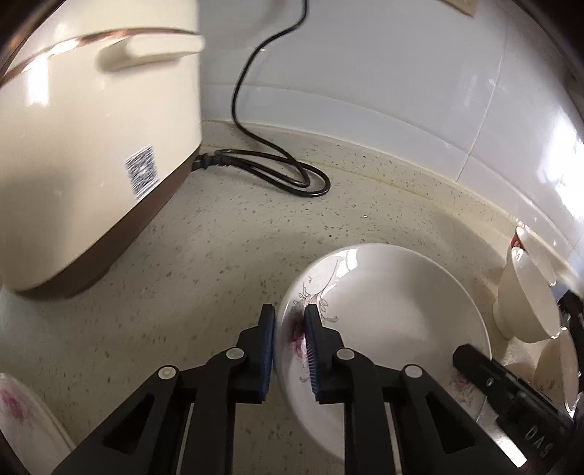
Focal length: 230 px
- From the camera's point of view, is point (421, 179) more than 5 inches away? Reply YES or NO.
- YES
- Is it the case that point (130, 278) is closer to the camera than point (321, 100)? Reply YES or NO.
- YES
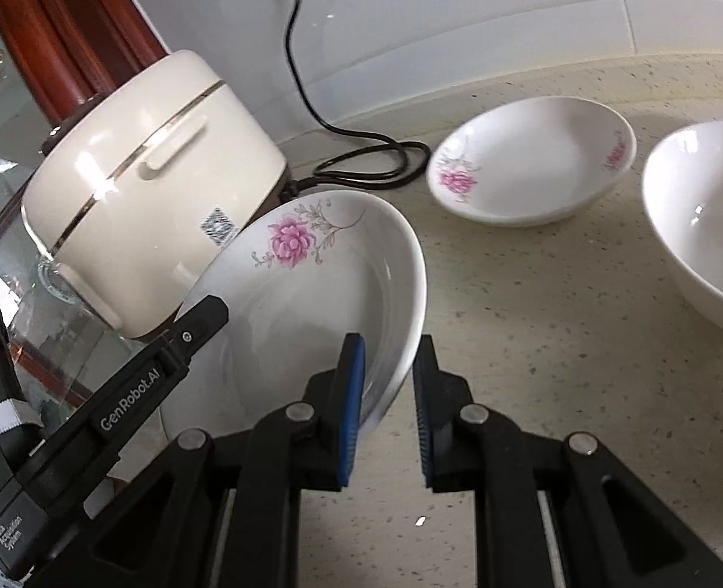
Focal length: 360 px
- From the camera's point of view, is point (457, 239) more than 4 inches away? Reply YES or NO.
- YES
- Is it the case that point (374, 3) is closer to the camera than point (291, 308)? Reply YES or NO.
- NO
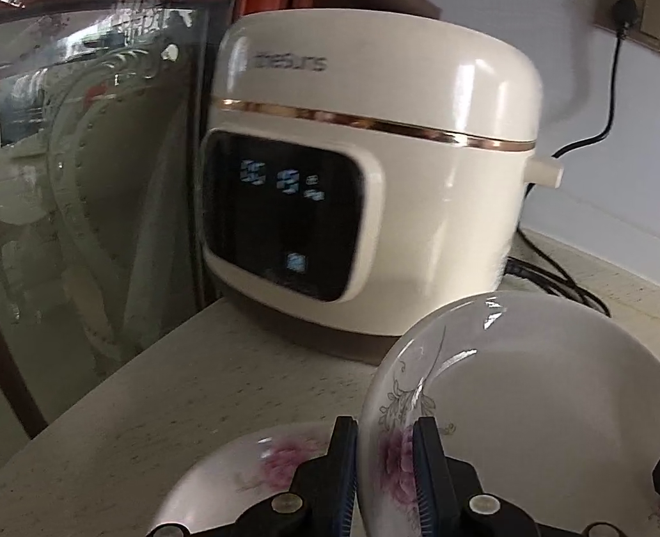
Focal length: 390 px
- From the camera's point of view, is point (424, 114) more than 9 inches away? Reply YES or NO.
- NO
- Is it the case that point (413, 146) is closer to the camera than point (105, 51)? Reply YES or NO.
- YES
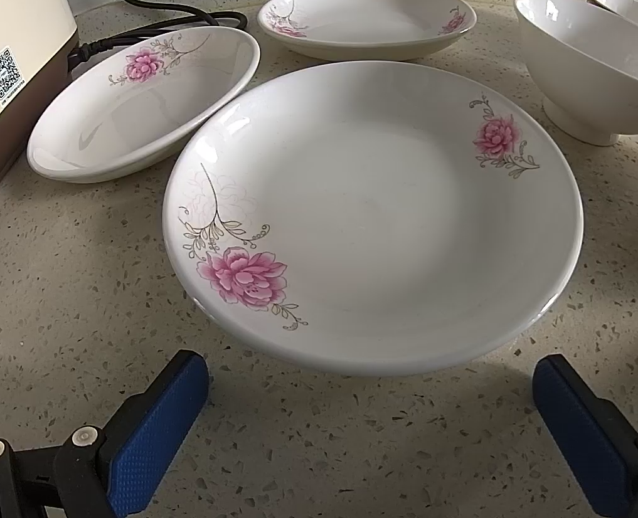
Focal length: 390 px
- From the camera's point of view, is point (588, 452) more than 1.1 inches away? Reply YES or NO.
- YES
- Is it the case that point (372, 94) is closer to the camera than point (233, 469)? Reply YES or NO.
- NO
